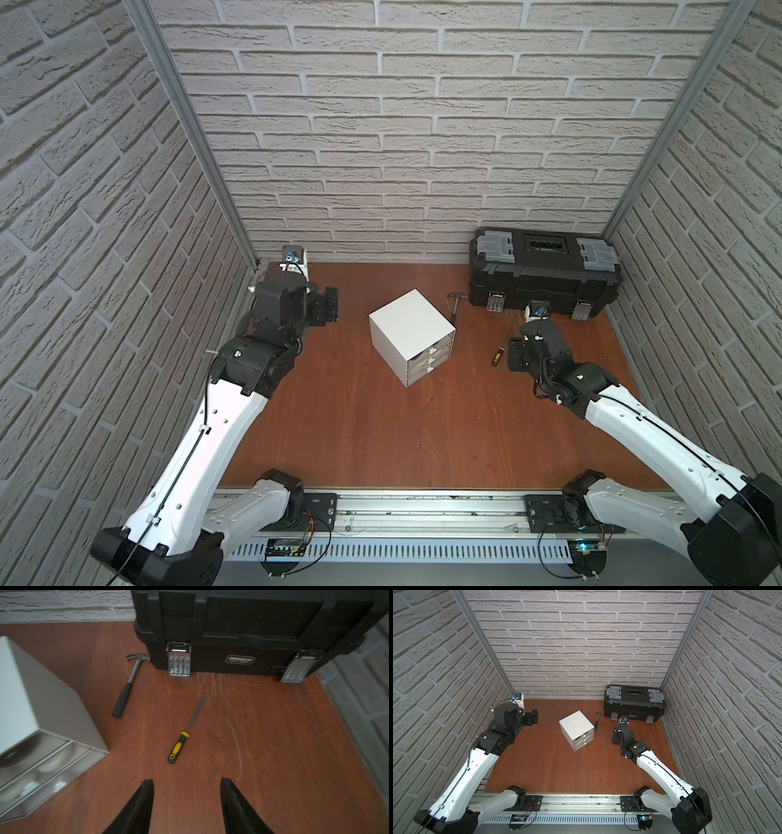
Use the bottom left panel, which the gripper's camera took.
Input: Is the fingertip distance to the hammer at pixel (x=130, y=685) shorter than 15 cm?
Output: No.
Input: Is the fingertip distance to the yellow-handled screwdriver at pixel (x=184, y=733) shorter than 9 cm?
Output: No.
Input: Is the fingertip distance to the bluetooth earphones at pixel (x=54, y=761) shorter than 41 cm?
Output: Yes.
